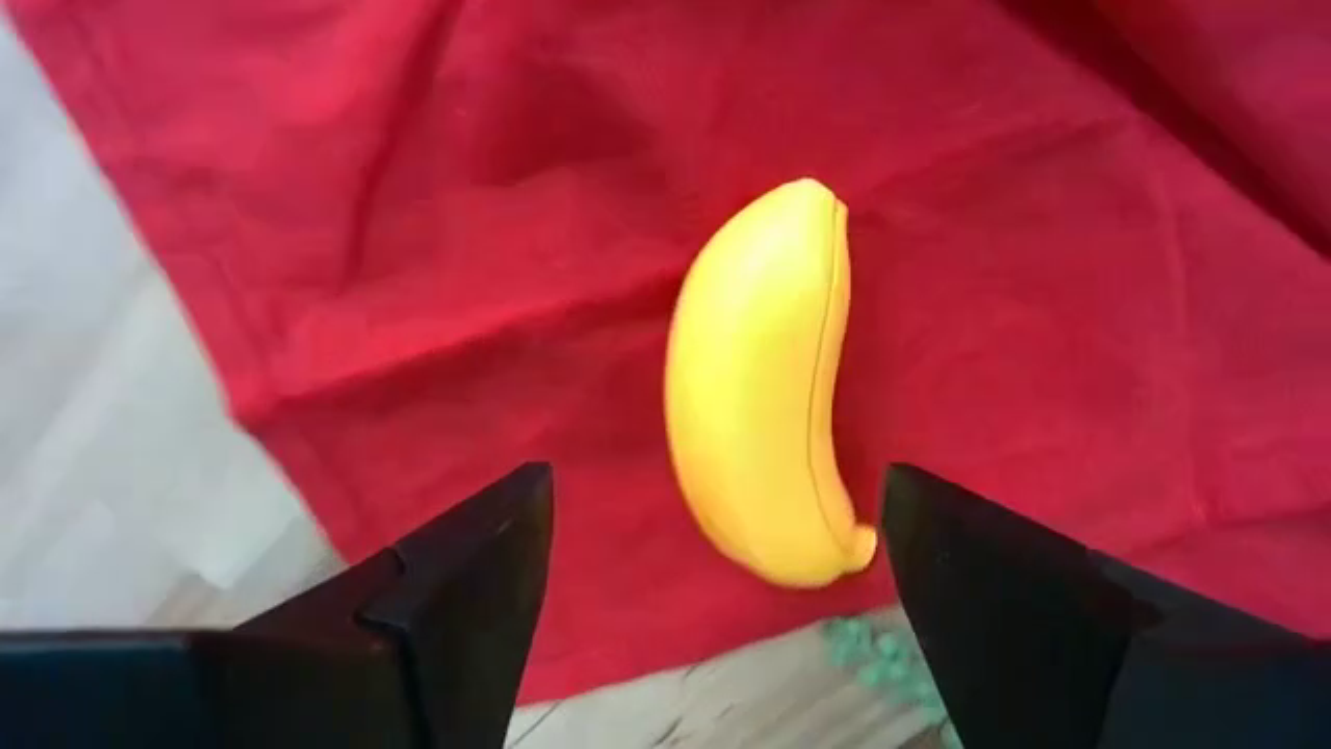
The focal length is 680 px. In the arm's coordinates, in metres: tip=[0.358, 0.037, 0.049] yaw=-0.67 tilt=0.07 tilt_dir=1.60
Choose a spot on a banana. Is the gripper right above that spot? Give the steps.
Banana: pixel (764, 294)
Where the gripper would land: (726, 432)
Offset right in the picture ≈ 0.007 m
Offset up in the picture ≈ 0.028 m
Picture right, in the arm's axes = (cos(yaw), sin(yaw)) = (cos(-0.67), sin(-0.67)) = (0.784, -0.621)
Picture up, in the arm's axes = (-sin(yaw), cos(yaw)) = (0.621, 0.784)
Move = offset right × picture right + offset up × picture up = 0.007 × (0.784, -0.621) + 0.028 × (0.621, 0.784) = (0.023, 0.018) m
Target = tip + move = (0.358, 0.037) + (0.023, 0.018) = (0.381, 0.055) m
Length of the move = √(0.023² + 0.018²) = 0.029 m
Lined up (within 0.02 m)? 0.029 ≥ 0.02, so no
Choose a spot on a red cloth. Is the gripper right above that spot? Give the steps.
Red cloth: pixel (431, 179)
Where the gripper would land: (726, 432)
Offset right in the picture ≈ -0.066 m
Offset up in the picture ≈ 0.050 m
Picture right, in the arm's axes = (cos(yaw), sin(yaw)) = (cos(-0.67), sin(-0.67)) = (0.784, -0.621)
Picture up, in the arm's axes = (-sin(yaw), cos(yaw)) = (0.621, 0.784)
Move = offset right × picture right + offset up × picture up = -0.066 × (0.784, -0.621) + 0.050 × (0.621, 0.784) = (-0.021, 0.080) m
Target = tip + move = (0.358, 0.037) + (-0.021, 0.080) = (0.337, 0.117) m
Length of the move = √((-0.021)² + 0.080²) = 0.083 m
Lined up (within 0.02 m)? 0.083 ≥ 0.02, so no
